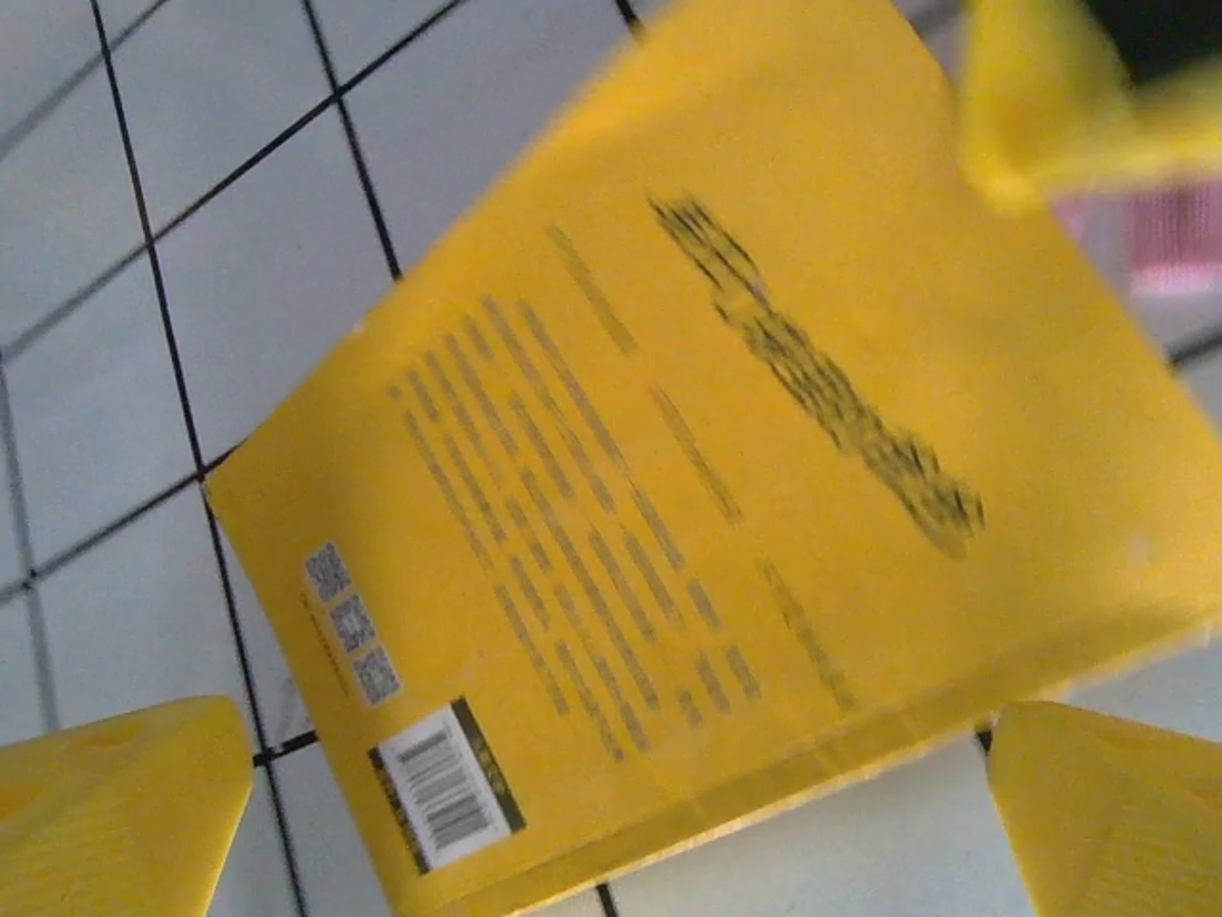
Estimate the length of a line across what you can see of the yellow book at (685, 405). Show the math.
Physical size ≈ 14.6 cm
Edges: (559, 122), (851, 779)
Size in pixels = √((851 - 559)² + (779 - 122)²) = 719 px
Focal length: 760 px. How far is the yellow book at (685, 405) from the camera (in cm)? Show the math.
Depth = focal length · physical size / size in pixels = 760 · 14.6 / 719 = 15.4 cm
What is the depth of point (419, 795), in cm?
19.7
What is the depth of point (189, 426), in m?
0.27
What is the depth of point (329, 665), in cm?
21.3
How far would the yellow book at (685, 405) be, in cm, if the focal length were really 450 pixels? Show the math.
Depth = focal length · physical size / size in pixels = 450 · 14.6 / 719 = 9.1 cm
